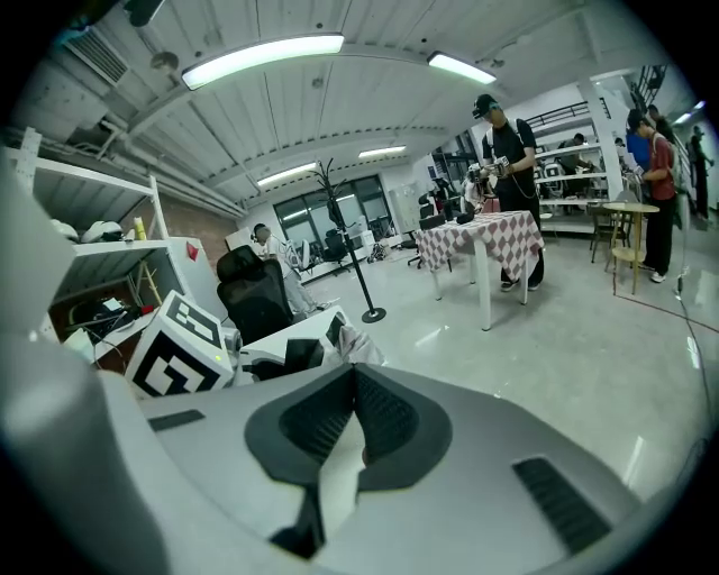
Of the umbrella at (357, 346) and the point at (352, 297), which is a longer way from the camera?
Answer: The point at (352, 297).
Determine whether the point at (230, 300) is positioned farther from the camera than the point at (417, 194).
Answer: No.
Estimate how far from the lens the point at (280, 292) is. Measure in metres.
Answer: 1.11 metres.
Tell me: the point at (456, 325) or the point at (266, 180), which is nearer the camera?
Answer: The point at (456, 325).
Give me the depth of the point at (385, 173). Measure in metres.
Answer: 4.63 metres.
